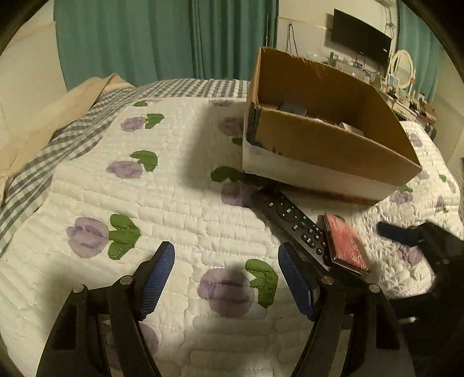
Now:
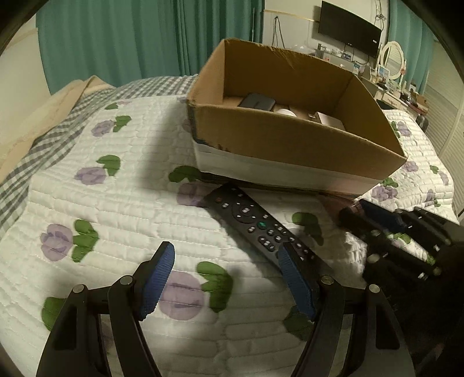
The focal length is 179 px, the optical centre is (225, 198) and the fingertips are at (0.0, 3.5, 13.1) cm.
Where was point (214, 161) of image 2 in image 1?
[263, 163]
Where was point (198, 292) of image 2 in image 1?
[247, 288]
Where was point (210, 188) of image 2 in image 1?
[253, 189]
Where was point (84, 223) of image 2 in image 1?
[122, 218]
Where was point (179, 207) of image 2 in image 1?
[225, 206]
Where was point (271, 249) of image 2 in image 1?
[312, 246]
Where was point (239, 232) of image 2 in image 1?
[284, 230]
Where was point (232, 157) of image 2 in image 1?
[282, 160]
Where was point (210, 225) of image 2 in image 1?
[255, 225]
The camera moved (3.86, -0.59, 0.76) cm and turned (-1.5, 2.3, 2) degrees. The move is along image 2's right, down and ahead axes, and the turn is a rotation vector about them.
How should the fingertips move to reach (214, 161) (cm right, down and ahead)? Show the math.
Same point in image 1: (263, 163)
Lens distortion: small
Without the rotation = (263, 163) rotated by (1.5, -2.3, -2) degrees = (254, 157)
Shift in x = 254 - 214 = 40 px
Pixels from centre = 254 - 225 = 29 px
Depth = (focal length * move right - pixels from centre * move ahead) / shift = (179 * 3.86 - 29 * 0.76) / 40 = (690.94 - 22.04) / 40 = 668.9 / 40 = 16.7 cm
Right of the camera = (x - centre x) * depth / focal length = (214 - 225) * 16.7 / 179 = -1.0 cm
Down from the camera = (y - centre y) * depth / focal length = (161 - 198) * 16.7 / 179 = -3.5 cm
From the fingertips = (right, down, depth) - fingertips = (-1.0, -3.5, 16.7) - (0.0, 3.5, 13.1) = (-1.0, -7.0, 3.6) cm
Between the fingers? no
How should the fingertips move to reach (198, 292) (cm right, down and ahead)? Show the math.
Same point in image 1: (247, 288)
Lens distortion: too large to triangulate
Depth by eye ≈ 13.3 cm
Right of the camera ≈ -2.2 cm
Down from the camera ≈ 7.8 cm
From the fingertips = (right, down, depth) - fingertips = (-2.2, 7.8, 13.3) - (0.0, 3.5, 13.1) = (-2.2, 4.3, 0.2) cm
Between the fingers? no
